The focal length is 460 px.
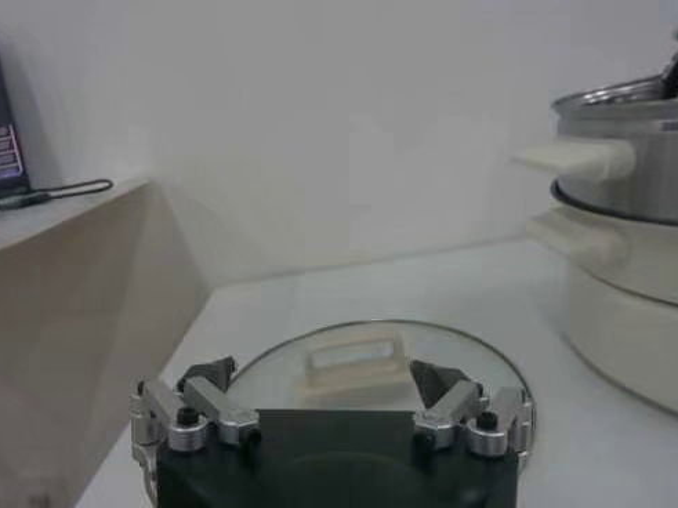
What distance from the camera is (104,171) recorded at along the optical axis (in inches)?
27.33

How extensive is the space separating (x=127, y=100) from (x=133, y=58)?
0.195 feet

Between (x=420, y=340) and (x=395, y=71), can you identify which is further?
(x=395, y=71)

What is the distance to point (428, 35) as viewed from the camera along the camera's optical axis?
0.651 metres

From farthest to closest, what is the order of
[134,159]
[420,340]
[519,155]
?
[134,159], [420,340], [519,155]

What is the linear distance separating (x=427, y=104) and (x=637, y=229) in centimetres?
42.6

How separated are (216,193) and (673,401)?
60.1 cm

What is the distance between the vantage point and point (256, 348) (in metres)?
0.523

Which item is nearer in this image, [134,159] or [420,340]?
[420,340]

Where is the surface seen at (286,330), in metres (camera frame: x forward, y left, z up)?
(0.554, 0.065, -0.094)

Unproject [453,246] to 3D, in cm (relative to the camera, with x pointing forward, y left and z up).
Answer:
(73.4, -17.9, 1.2)

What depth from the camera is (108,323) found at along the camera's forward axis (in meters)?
0.763

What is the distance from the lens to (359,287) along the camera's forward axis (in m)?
0.648

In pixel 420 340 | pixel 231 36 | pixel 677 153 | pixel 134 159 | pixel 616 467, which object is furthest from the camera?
pixel 134 159

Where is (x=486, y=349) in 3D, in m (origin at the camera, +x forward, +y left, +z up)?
(0.450, -0.142, -0.093)

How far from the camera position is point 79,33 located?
2.096 ft

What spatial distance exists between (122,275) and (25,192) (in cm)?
19.4

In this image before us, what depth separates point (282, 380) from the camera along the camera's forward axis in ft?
1.480

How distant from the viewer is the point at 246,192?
70.6cm

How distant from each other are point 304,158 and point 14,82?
1.495ft

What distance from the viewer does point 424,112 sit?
2.232ft

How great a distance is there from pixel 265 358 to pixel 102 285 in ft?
1.341

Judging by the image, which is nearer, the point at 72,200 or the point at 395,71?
the point at 72,200
